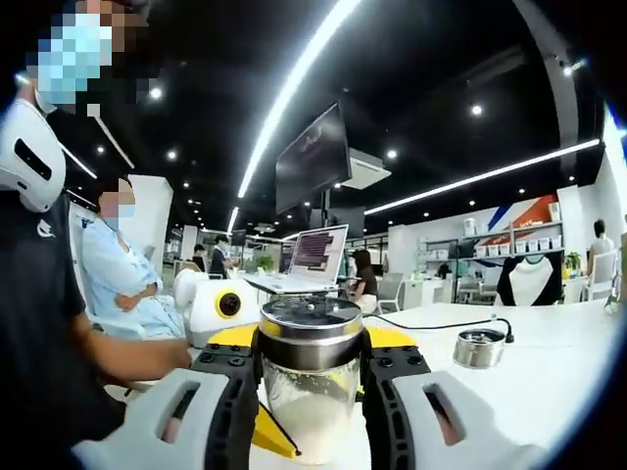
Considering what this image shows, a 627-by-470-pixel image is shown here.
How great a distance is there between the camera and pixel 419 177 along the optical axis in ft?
12.752

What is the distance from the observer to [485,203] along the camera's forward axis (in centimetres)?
383.2

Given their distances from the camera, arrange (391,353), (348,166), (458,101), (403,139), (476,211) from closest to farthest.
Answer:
(391,353)
(348,166)
(458,101)
(403,139)
(476,211)

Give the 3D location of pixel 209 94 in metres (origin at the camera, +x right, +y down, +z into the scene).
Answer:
(-1.413, -1.946, 2.122)

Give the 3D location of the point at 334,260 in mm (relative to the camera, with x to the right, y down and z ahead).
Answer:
(89, 100, 783)

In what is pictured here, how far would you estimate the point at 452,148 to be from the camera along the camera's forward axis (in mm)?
2743

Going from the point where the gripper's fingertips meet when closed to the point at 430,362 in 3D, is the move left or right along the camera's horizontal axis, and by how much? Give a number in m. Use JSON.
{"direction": "right", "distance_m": 0.224}

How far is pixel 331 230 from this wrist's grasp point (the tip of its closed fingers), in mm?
748

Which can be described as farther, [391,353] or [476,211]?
[476,211]

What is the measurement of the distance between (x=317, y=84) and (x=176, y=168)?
3.797m

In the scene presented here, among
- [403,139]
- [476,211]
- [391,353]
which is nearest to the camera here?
[391,353]

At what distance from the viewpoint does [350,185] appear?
3793 millimetres

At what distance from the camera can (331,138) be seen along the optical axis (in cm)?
73.9

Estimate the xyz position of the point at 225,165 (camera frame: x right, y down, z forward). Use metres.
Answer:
(-1.845, -1.489, 4.042)

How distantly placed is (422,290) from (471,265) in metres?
2.233

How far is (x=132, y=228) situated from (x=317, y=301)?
4.968m

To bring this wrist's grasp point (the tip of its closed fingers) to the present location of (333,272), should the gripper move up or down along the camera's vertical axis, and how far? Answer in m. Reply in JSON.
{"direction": "down", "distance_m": 0.087}

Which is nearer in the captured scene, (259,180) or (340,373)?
(340,373)

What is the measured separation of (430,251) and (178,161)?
21.499 ft

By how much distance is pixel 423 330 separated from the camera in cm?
52.0

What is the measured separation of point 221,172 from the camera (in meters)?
4.305

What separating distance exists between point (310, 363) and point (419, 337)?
533 millimetres

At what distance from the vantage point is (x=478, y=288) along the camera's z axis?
10.014ft

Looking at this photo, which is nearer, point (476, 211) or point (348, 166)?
point (348, 166)

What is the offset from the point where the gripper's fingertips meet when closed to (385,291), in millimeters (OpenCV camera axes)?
(946, 675, 2348)

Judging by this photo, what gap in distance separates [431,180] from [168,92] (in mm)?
5168

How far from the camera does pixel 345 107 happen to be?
245.7 centimetres
